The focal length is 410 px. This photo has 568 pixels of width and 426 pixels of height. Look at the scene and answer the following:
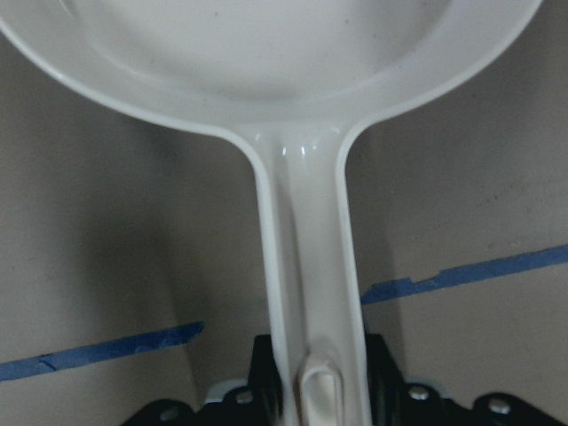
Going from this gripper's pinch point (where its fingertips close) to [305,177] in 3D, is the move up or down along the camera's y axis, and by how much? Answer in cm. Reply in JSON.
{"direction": "up", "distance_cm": 7.0}

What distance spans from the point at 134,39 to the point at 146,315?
13.2cm

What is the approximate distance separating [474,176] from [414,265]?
5.5cm

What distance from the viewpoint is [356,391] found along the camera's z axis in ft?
0.457

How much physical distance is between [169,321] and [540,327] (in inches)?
7.95

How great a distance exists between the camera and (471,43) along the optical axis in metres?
0.159

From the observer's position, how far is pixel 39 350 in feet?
0.680

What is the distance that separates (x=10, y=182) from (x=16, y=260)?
0.038m

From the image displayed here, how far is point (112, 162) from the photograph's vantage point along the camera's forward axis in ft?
0.637

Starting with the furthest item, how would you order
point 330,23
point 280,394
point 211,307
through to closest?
point 211,307 → point 330,23 → point 280,394

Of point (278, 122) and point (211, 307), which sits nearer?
point (278, 122)

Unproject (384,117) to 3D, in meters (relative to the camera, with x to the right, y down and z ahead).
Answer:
(0.035, -0.035, 0.147)

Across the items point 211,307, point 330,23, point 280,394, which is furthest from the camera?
point 211,307

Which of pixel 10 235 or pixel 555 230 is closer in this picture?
pixel 10 235

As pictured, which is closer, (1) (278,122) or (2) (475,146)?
(1) (278,122)

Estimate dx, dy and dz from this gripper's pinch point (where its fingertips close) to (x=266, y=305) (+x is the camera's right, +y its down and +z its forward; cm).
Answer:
(-2.3, -1.0, 5.3)

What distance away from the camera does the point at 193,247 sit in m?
0.204

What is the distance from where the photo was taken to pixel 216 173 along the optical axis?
199 mm

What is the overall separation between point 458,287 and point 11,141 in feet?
0.762

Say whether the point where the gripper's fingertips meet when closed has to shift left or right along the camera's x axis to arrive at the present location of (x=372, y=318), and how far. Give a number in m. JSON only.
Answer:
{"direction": "right", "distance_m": 0.033}

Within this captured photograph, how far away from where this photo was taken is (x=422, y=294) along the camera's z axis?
219mm

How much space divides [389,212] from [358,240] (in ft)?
0.069

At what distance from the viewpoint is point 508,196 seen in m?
0.213

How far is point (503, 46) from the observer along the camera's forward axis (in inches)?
5.71

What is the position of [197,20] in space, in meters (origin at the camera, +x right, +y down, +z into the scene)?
(-0.040, -0.087, 0.185)

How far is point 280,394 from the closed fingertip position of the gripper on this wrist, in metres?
0.030

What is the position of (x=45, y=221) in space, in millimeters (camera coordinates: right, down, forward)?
(-115, 3, 196)
